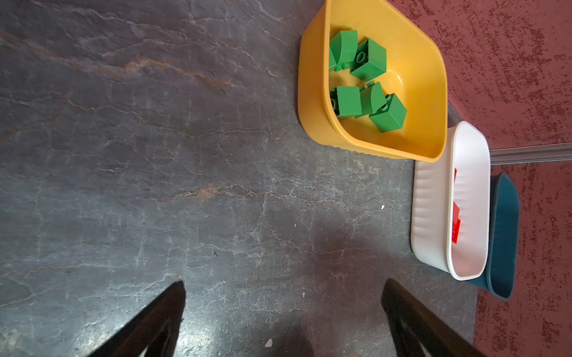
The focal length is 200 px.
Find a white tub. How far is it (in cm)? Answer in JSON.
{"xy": [461, 258], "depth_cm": 38.9}
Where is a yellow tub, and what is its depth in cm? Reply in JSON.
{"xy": [414, 77], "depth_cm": 33.1}
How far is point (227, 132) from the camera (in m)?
0.203
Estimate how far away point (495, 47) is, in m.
0.354
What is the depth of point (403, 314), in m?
0.079
